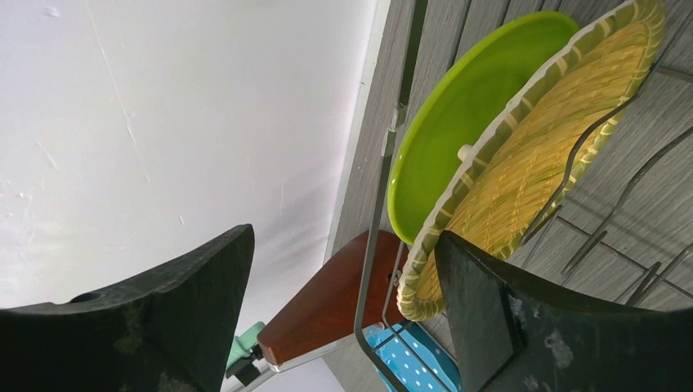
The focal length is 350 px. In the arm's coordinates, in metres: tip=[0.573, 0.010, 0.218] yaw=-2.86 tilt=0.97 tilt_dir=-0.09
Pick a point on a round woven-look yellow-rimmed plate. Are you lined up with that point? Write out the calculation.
Round woven-look yellow-rimmed plate: pixel (508, 175)
Where the gripper would land if it went straight down: (567, 132)
Gap right in the image ≈ 0.010 m, ignoring height (the point only appears left of the landing spot because of the viewpoint)
Gap up in the image ≈ -0.002 m
Image right, in the arm's axes = (cos(yaw), sin(yaw)) = (cos(-2.86), sin(-2.86)) = (-0.961, -0.278)
Image up, in the arm's axes = (-sin(yaw), cos(yaw)) = (0.278, -0.961)
Move = gap right · image right + gap up · image up = 0.010 · (-0.961, -0.278) + (-0.002) · (0.278, -0.961) = (-0.010, -0.001) m
New position = tip + move = (0.573, 0.010) + (-0.010, -0.001) = (0.563, 0.009) m
Distance to move = √((-0.010)² + (-0.001)²) = 0.010 m
Lined up (within 0.02 m)? 0.010 < 0.02, so yes
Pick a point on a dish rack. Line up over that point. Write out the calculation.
Dish rack: pixel (653, 278)
Where the gripper would land if it went straight down: (567, 132)
Gap right in the image ≈ 0.083 m
Gap up in the image ≈ -0.078 m
Image right, in the arm's axes = (cos(yaw), sin(yaw)) = (cos(-2.86), sin(-2.86)) = (-0.961, -0.278)
Image up, in the arm's axes = (-sin(yaw), cos(yaw)) = (0.278, -0.961)
Move = gap right · image right + gap up · image up = 0.083 · (-0.961, -0.278) + (-0.078) · (0.278, -0.961) = (-0.101, 0.052) m
New position = tip + move = (0.573, 0.010) + (-0.101, 0.052) = (0.472, 0.062) m
Distance to move = √((-0.101)² + 0.052²) = 0.114 m
Lined up before the move (within 0.02 m)? 0.114 ≥ 0.02, so no
